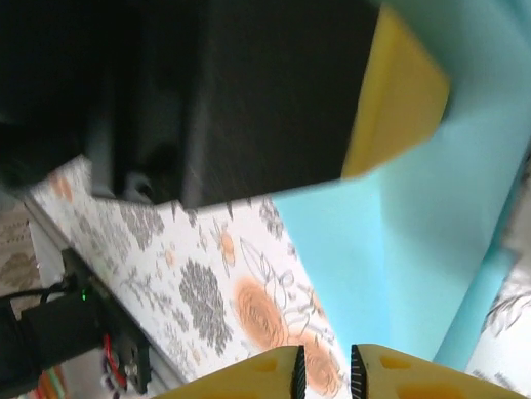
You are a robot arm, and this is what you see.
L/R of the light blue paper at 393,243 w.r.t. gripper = Right
